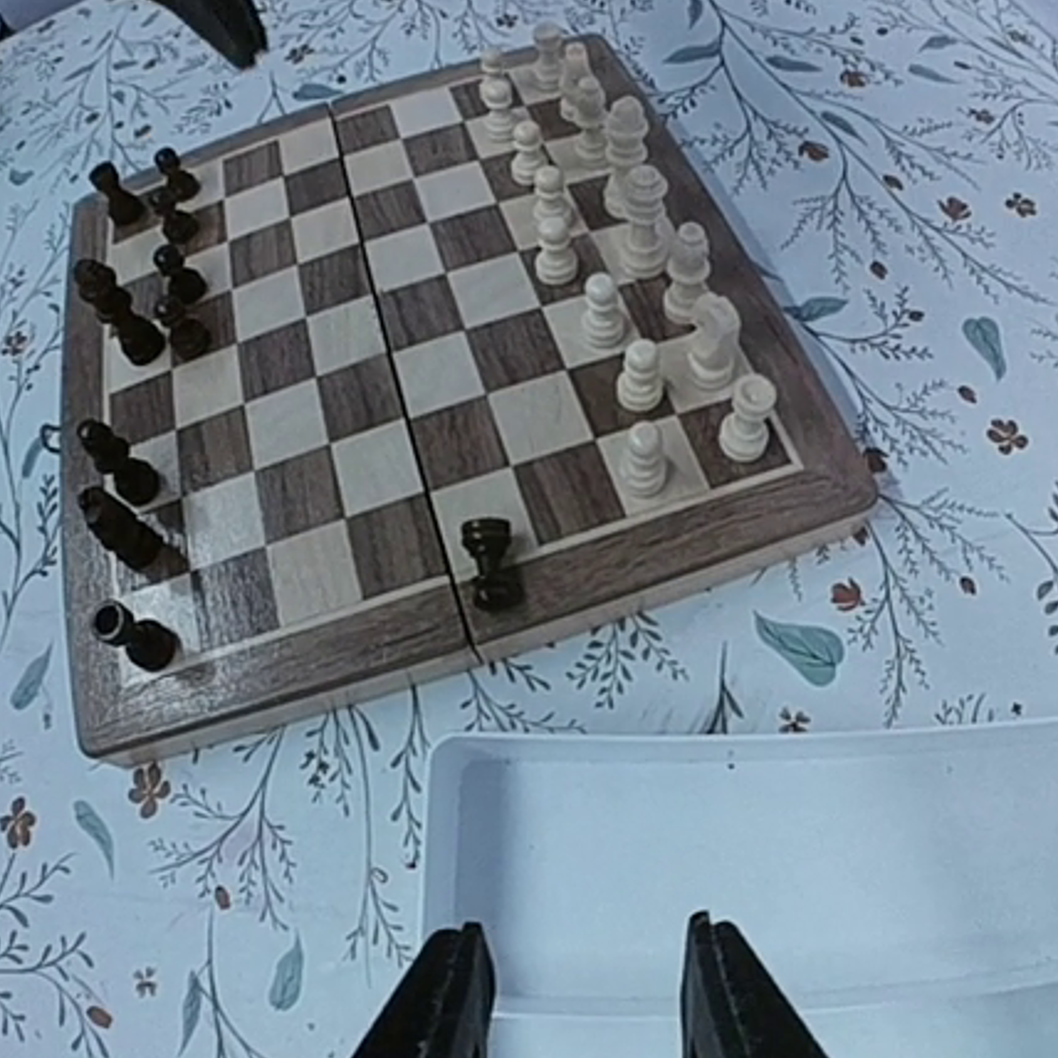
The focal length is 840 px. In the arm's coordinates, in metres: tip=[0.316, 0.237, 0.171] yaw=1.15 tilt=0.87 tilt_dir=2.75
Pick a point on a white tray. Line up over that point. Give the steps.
White tray: at (1002, 915)
Going straight down, the gripper lands at: (601, 919)
Error right in the image ~ 0.132 m
Error up in the image ~ -0.012 m
Image right, in the arm's axes = (cos(yaw), sin(yaw)) = (cos(1.15), sin(1.15)) = (0.408, 0.913)
Image up, in the arm's axes = (-sin(yaw), cos(yaw)) = (-0.913, 0.408)
Move = error right * image right + error up * image up = 0.132 * (0.408, 0.913) + (-0.012) * (-0.913, 0.408) = (0.065, 0.116) m
New position = tip + move = (0.316, 0.237) + (0.065, 0.116) = (0.381, 0.353) m
Length of the move = sqrt(0.065**2 + 0.116**2) = 0.133 m
Already lined up (within 0.02 m)? 0.133 >= 0.02, so no
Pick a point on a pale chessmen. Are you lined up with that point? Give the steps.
Pale chessmen: at (745, 428)
Going straight down, the gripper lands at: (601, 919)
Error right in the image ~ 0.052 m
Error up in the image ~ 0.148 m
Image right, in the arm's axes = (cos(yaw), sin(yaw)) = (cos(1.15), sin(1.15)) = (0.408, 0.913)
Image up, in the arm's axes = (-sin(yaw), cos(yaw)) = (-0.913, 0.408)
Move = error right * image right + error up * image up = 0.052 * (0.408, 0.913) + 0.148 * (-0.913, 0.408) = (-0.114, 0.108) m
New position = tip + move = (0.316, 0.237) + (-0.114, 0.108) = (0.202, 0.345) m
Length of the move = sqrt((-0.114)**2 + 0.108**2) = 0.157 m
Lined up (within 0.02 m)? 0.157 >= 0.02, so no
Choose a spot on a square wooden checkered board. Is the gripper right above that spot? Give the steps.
Square wooden checkered board: at (394, 386)
Going straight down, the gripper lands at: (601, 919)
Error right in the image ~ -0.068 m
Error up in the image ~ 0.180 m
Image right, in the arm's axes = (cos(yaw), sin(yaw)) = (cos(1.15), sin(1.15)) = (0.408, 0.913)
Image up, in the arm's axes = (-sin(yaw), cos(yaw)) = (-0.913, 0.408)
Move = error right * image right + error up * image up = -0.068 * (0.408, 0.913) + 0.180 * (-0.913, 0.408) = (-0.192, 0.011) m
New position = tip + move = (0.316, 0.237) + (-0.192, 0.011) = (0.124, 0.248) m
Length of the move = sqrt((-0.192)**2 + 0.011**2) = 0.192 m
Lined up (within 0.02 m)? 0.192 >= 0.02, so no
